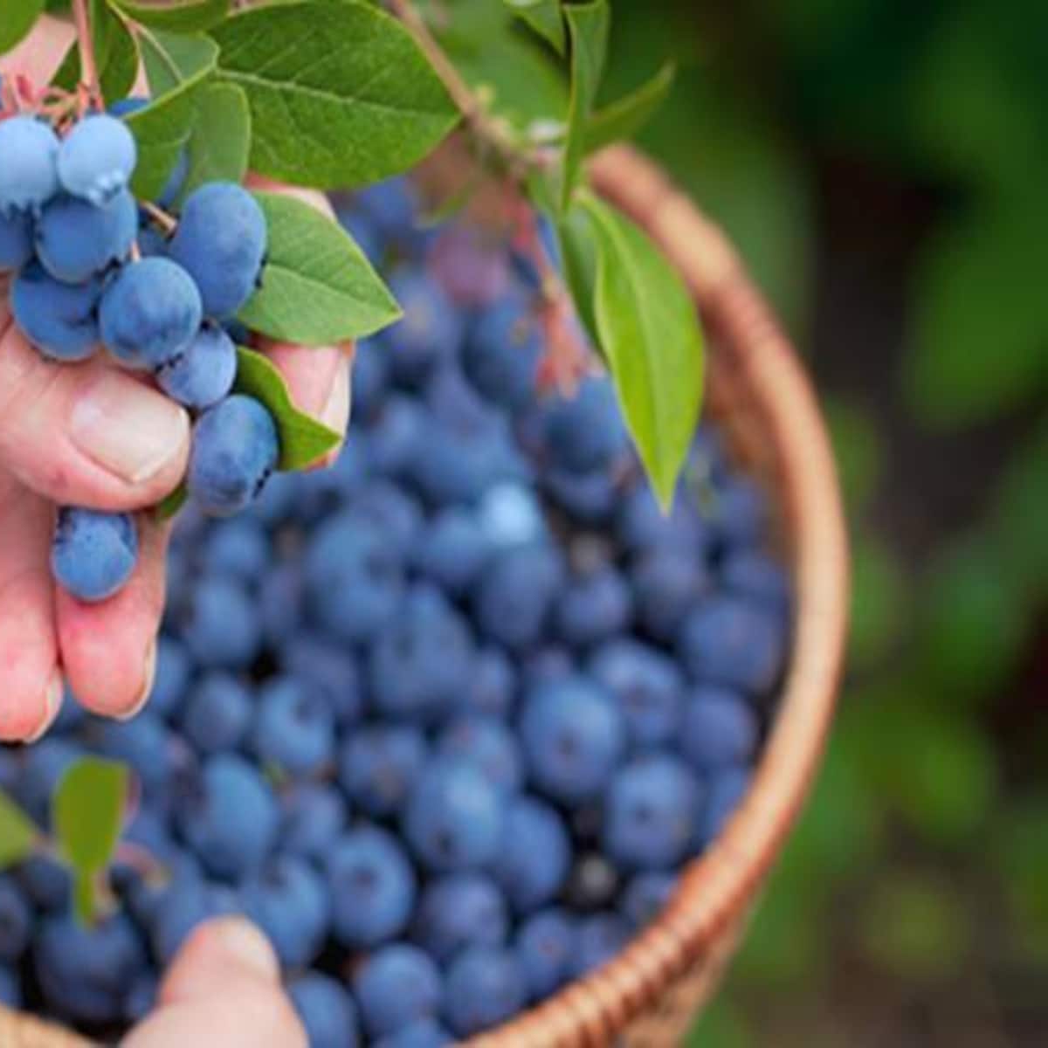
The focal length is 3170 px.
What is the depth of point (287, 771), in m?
0.48
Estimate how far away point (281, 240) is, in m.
0.35
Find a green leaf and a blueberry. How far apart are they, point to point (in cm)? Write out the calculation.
Green leaf: at (646, 344), depth ≈ 40.1 cm
Blueberry: at (354, 577), depth ≈ 49.0 cm
Difference in the image plane ≈ 4.6 cm
Depth difference = 49.0 − 40.1 = 8.9 cm
Total distance = √(difference in the image plane² + depth difference²) = √(4.6² + 8.9²) = 10.0 cm
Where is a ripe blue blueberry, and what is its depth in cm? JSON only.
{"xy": [222, 245], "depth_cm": 33.5}
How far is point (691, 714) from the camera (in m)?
0.49
